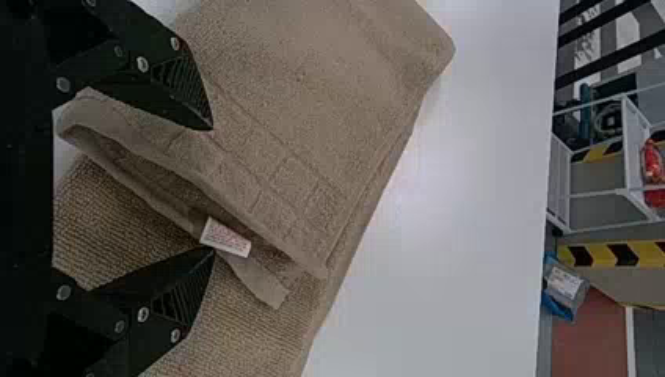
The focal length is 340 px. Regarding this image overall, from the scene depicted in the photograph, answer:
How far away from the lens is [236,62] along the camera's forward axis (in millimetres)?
220

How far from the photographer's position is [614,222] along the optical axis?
1.76 metres

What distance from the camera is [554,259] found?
1.77m

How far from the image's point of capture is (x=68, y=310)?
3.97 inches

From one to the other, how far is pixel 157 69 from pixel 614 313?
9.431ft

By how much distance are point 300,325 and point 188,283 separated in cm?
8.2

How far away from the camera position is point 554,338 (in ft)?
5.84

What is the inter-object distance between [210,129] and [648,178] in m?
1.99

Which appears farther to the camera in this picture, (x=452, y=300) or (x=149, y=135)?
(x=452, y=300)

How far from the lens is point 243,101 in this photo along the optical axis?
219mm

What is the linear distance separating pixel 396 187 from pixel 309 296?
4.95 inches

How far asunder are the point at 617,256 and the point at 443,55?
6.513ft

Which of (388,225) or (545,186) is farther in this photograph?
(545,186)

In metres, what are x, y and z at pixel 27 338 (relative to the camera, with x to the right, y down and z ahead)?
(-0.082, 0.040, 0.090)

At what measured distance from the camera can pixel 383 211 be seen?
28.5 cm

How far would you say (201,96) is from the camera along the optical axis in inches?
6.57

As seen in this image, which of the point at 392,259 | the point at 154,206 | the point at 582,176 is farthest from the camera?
the point at 582,176

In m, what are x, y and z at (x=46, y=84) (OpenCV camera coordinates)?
(-0.082, -0.029, 0.095)

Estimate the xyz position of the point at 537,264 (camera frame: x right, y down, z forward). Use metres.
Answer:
(0.223, 0.087, 0.379)

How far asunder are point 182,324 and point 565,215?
2.22m

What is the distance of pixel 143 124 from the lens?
0.628 feet

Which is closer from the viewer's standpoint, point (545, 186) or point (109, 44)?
point (109, 44)

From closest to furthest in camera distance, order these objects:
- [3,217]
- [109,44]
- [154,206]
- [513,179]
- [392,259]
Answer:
[3,217] → [109,44] → [154,206] → [392,259] → [513,179]
